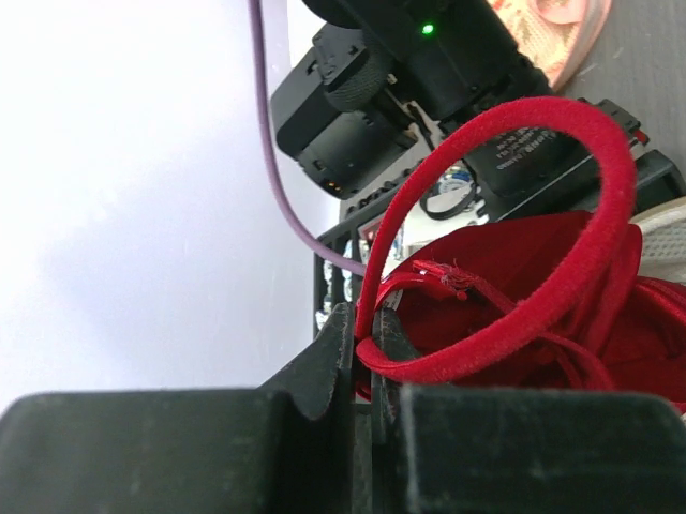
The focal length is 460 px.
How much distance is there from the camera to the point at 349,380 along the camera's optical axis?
8.7 centimetres

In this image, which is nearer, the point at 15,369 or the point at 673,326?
the point at 673,326

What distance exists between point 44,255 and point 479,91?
1.874ft

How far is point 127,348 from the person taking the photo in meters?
0.609

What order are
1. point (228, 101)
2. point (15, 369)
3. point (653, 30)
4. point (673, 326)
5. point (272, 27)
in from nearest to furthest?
1. point (673, 326)
2. point (653, 30)
3. point (15, 369)
4. point (228, 101)
5. point (272, 27)

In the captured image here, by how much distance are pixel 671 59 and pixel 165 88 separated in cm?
61.6

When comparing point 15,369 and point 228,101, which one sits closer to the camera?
point 15,369

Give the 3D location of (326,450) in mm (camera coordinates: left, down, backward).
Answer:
(2, 21, -49)

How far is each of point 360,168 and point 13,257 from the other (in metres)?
0.518

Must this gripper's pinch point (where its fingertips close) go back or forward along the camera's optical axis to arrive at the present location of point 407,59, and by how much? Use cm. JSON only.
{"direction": "forward", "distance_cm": 6.5}

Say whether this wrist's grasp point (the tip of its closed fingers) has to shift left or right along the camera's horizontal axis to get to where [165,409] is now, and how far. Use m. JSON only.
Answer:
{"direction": "left", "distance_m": 0.019}

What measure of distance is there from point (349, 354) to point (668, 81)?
0.326 meters

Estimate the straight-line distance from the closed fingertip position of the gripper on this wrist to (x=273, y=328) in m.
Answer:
0.568

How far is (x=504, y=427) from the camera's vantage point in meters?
0.032

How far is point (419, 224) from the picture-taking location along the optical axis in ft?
1.339

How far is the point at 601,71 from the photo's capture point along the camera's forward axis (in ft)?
1.132

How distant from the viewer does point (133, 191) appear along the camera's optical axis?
0.639 metres

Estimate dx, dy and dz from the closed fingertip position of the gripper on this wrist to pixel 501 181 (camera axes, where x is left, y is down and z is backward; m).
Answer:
(-0.078, -0.059, -0.095)

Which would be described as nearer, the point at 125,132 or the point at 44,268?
the point at 44,268

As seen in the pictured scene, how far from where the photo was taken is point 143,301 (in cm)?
62.5

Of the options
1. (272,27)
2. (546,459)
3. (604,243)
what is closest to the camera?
(546,459)

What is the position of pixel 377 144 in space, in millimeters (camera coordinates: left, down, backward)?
(-18, -58, -239)

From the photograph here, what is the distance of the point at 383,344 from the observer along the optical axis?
0.105 meters

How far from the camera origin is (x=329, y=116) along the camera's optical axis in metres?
0.237

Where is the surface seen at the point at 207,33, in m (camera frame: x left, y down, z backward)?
(0.204, -0.339, -0.714)

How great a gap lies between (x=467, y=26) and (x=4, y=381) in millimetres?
615

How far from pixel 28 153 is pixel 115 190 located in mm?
103
